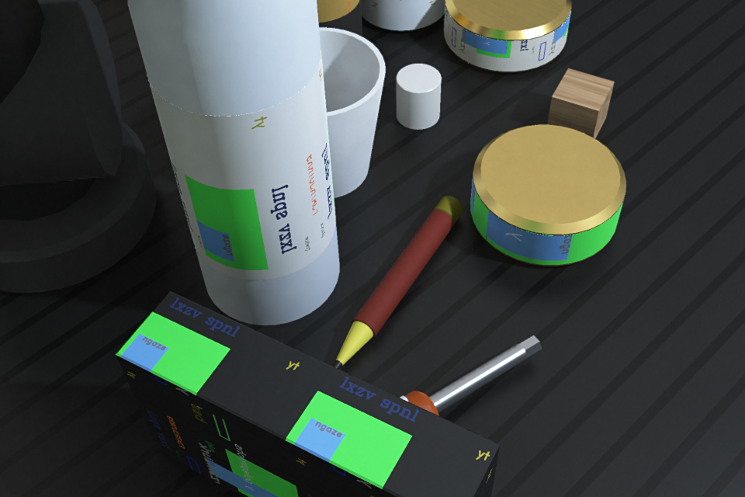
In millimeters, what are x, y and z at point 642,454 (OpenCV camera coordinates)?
(129, 99, 435)

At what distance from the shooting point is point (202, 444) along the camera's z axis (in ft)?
1.316

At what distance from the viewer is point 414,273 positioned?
49.5 cm

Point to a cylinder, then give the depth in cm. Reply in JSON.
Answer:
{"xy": [418, 96], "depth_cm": 56.1}

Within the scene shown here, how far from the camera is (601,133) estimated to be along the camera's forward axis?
0.576 m

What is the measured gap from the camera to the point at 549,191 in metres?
0.498

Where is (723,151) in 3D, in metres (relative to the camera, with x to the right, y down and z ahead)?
(0.217, -0.060, 0.563)

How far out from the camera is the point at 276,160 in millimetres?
399

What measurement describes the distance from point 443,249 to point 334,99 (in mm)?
119

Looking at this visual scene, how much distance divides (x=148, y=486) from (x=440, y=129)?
0.285m

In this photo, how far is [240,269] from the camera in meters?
0.453

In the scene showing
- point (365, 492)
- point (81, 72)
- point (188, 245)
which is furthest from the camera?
point (188, 245)

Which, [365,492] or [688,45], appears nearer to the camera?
[365,492]

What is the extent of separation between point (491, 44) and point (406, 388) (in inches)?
9.91

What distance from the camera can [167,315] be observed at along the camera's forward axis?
38.7 centimetres

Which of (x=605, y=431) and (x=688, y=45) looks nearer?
(x=605, y=431)

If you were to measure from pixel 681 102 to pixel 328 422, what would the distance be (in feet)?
1.190

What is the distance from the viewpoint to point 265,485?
1.308 ft

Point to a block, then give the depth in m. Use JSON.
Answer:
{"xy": [580, 102], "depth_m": 0.551}
